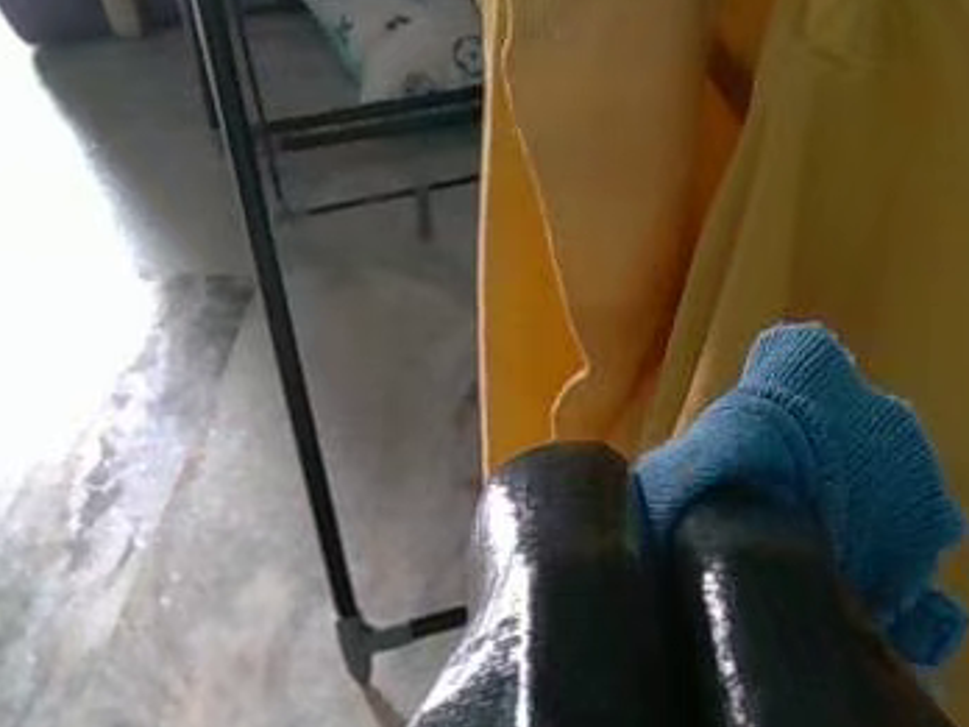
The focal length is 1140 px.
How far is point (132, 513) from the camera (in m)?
1.027
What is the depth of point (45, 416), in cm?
111.2
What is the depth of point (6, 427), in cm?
109.9
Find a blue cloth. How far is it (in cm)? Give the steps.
Location: (797, 433)
Edges: (710, 406), (959, 638)
Size in the image = √((959 - 710)² + (638 - 406)²) = 340 px
True size ≈ 2.7 cm
Depth = focal length × true size / size in the image = 1140 × 2.7 / 340 = 9.1 cm
